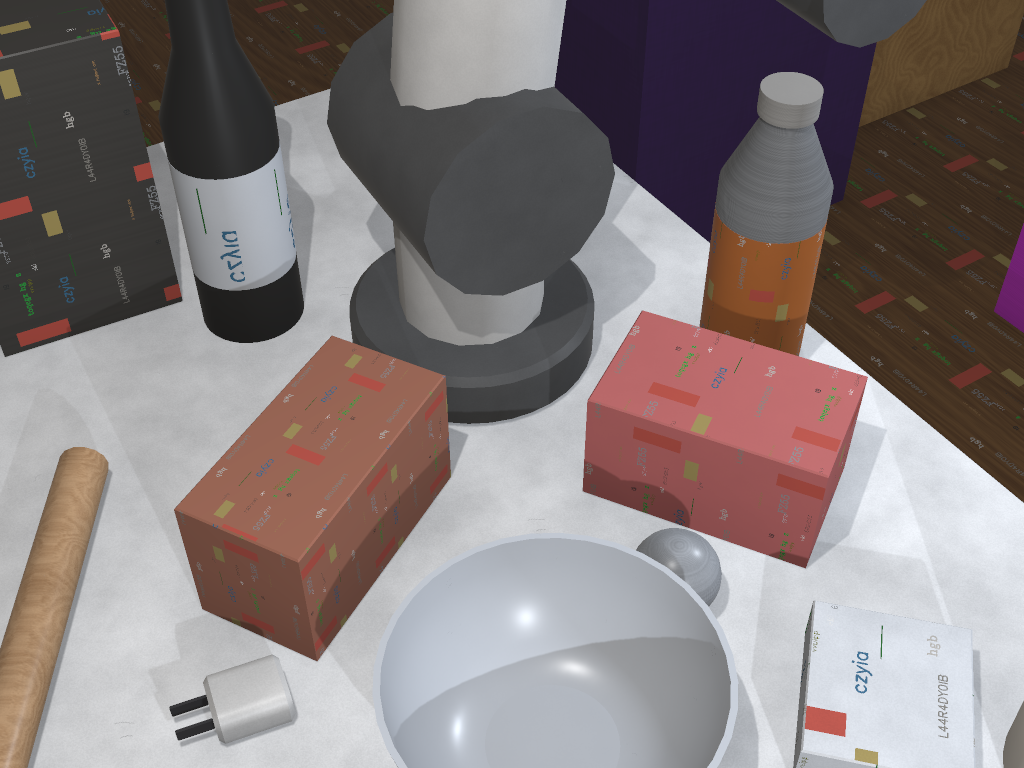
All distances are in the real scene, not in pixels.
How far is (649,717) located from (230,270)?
33.6cm

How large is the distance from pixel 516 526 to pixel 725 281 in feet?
0.554

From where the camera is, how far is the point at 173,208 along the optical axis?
84.7cm

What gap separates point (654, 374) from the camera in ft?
2.080

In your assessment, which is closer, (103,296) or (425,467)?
(425,467)

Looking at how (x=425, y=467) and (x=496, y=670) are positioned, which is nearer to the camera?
(x=496, y=670)

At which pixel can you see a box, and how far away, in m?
[721, 435], 0.604 m

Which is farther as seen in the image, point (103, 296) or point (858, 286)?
point (858, 286)

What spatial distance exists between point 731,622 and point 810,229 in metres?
0.199

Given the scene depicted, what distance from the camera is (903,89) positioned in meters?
2.302

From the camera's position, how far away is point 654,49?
1.693 meters

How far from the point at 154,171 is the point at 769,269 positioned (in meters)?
0.443

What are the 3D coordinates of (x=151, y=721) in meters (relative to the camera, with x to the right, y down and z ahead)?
(-0.160, 0.150, 0.573)

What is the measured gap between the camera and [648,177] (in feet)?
6.032

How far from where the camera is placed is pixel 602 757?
55.5 cm

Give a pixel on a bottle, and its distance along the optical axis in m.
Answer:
(770, 220), 0.638 m

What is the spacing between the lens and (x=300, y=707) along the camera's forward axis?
57.8 centimetres

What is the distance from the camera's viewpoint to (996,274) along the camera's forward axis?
6.577 ft

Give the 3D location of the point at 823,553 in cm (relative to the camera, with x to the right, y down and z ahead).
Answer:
(15.4, 8.4, 64.0)
